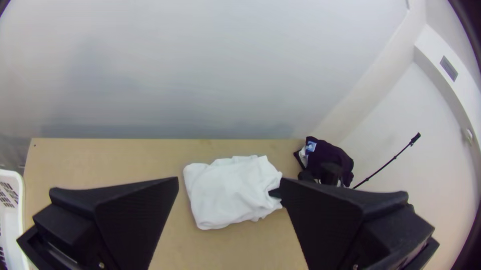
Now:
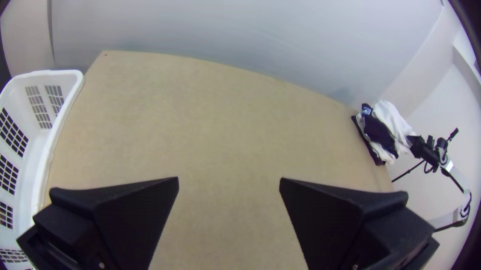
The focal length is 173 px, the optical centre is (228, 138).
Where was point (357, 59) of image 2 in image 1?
[301, 88]
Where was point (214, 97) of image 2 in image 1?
hidden
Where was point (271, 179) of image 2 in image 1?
[195, 265]
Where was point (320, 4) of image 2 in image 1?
[252, 42]
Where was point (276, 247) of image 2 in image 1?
out of view
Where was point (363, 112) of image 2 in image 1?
[307, 148]
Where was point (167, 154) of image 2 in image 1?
hidden
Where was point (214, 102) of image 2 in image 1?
hidden
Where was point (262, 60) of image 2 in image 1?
[188, 113]
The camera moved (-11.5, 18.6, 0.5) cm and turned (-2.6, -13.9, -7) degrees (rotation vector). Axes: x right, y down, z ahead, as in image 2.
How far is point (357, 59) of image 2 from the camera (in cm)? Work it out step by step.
In image 1: (301, 88)
Lens distortion: too large to triangulate
Depth by eye ≈ 61.4 cm
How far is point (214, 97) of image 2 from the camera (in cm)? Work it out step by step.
In image 1: hidden, so can't triangulate
Depth by eye ≈ 40.3 cm
